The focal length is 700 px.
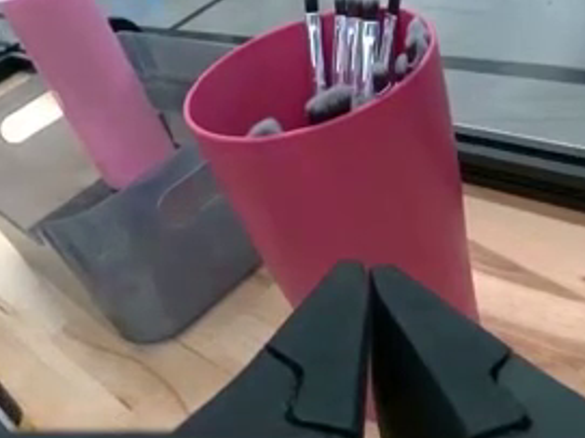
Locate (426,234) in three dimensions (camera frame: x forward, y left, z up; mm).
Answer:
(204, -39, -4)

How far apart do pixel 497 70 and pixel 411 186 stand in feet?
6.676

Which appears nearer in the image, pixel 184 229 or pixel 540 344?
pixel 540 344

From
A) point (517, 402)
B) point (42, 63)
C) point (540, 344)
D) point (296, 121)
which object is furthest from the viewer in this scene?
point (42, 63)

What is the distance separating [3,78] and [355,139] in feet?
2.149

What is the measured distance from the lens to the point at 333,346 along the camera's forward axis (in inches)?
3.04

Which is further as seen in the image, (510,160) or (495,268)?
(510,160)

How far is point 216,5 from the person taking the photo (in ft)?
11.040

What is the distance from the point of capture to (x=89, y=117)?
0.419m

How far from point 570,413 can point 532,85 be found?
2053mm

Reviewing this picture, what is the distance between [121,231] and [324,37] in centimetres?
12.2

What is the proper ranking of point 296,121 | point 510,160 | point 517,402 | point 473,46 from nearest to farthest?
point 517,402 < point 296,121 < point 510,160 < point 473,46

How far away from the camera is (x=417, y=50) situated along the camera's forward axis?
0.197 meters

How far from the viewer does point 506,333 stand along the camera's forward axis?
272 mm

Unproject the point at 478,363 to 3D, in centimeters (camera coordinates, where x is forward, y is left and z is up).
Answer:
(7.3, -1.9, -1.5)

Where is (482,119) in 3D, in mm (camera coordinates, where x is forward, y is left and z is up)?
(1912, -523, 274)

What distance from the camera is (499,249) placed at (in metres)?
0.307

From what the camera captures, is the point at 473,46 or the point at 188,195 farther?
the point at 473,46

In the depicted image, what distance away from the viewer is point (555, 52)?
2055 mm

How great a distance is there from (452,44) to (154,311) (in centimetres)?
215.9

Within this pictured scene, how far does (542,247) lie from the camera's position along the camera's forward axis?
0.983 ft

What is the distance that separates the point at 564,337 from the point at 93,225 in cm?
18.7

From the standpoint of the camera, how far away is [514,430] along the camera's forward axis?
60mm
